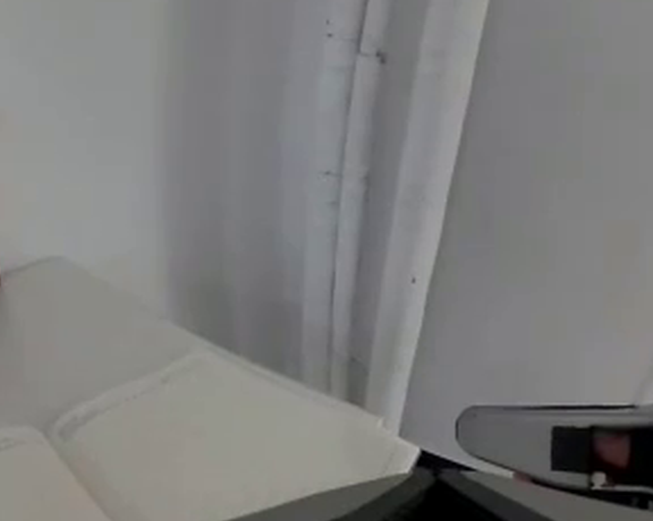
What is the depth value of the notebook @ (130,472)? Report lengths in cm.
18.3 centimeters
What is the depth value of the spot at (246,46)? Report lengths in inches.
28.1 inches
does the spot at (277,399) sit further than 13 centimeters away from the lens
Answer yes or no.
yes
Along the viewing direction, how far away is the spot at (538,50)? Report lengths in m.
0.518 meters
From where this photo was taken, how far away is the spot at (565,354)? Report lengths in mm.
612 millimeters
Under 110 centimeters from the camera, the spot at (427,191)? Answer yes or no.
yes
